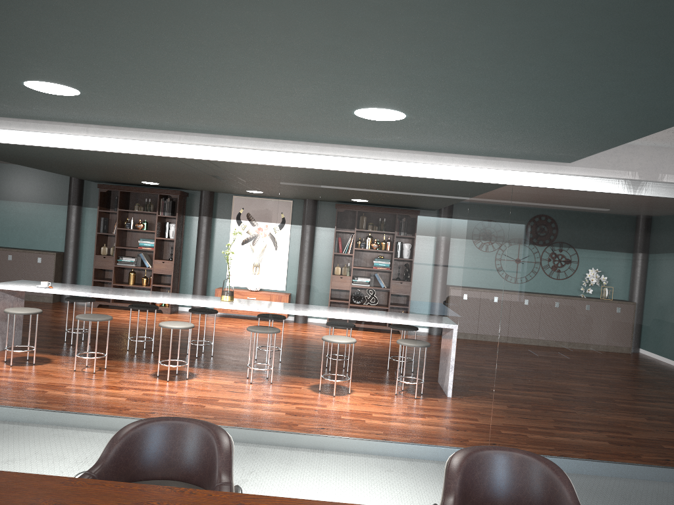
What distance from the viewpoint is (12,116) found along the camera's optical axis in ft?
12.3

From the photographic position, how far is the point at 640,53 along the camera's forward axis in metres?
1.70

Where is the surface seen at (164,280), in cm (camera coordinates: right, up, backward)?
(-289, -47, -977)

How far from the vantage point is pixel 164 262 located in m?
9.76

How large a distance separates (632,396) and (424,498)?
1.64 meters

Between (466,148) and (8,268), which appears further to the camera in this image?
(8,268)

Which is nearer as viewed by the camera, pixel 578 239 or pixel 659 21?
pixel 659 21

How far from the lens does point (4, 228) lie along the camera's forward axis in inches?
389

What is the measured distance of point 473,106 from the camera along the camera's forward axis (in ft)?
8.13

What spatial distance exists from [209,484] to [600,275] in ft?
9.88

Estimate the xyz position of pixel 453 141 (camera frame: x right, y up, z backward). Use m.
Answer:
(0.67, 0.63, -3.33)

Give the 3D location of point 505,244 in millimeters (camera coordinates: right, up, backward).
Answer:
(1118, 50, -3881)

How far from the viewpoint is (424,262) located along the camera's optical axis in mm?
3895

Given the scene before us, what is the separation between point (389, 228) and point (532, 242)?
957mm

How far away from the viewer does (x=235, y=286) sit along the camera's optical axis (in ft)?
32.1

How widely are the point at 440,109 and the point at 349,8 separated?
1.13 metres

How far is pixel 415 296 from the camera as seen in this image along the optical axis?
390 cm

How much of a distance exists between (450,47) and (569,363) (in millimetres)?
2790

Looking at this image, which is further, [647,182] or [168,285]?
[168,285]

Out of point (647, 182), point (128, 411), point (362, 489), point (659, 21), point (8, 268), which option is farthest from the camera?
point (8, 268)

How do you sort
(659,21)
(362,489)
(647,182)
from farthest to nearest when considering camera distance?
(647,182) → (362,489) → (659,21)

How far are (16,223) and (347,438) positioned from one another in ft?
27.2

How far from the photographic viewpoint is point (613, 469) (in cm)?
388
